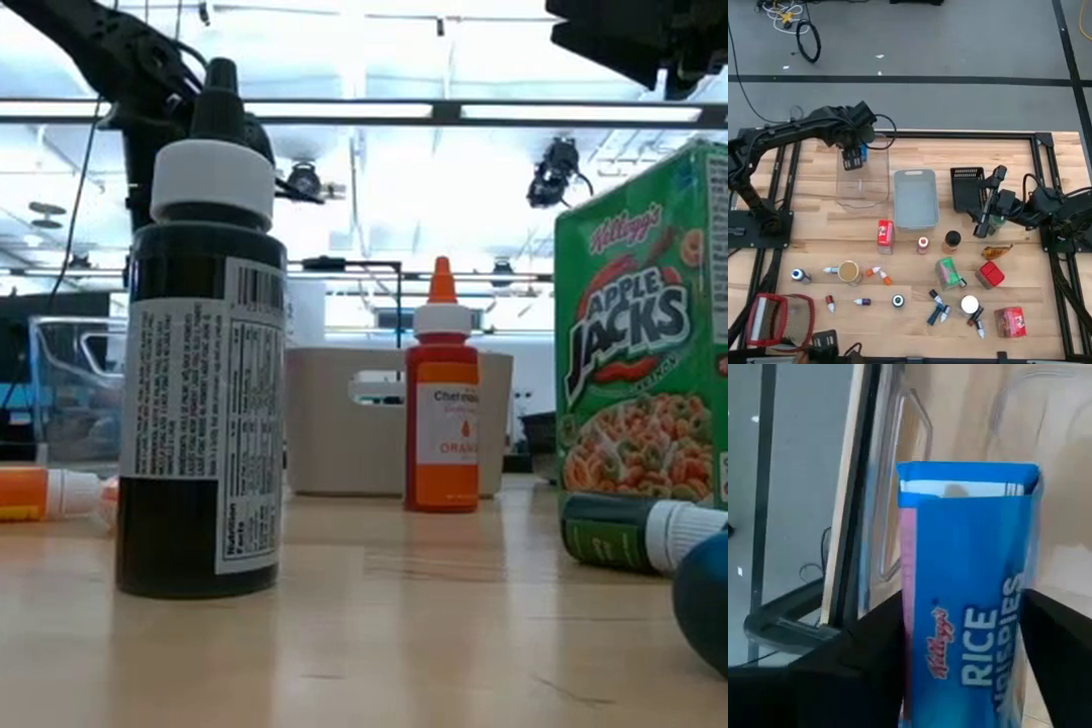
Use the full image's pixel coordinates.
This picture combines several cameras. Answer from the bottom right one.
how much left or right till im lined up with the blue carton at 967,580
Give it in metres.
left 0.004 m

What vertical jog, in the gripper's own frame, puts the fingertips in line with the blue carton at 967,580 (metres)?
up 0.025 m

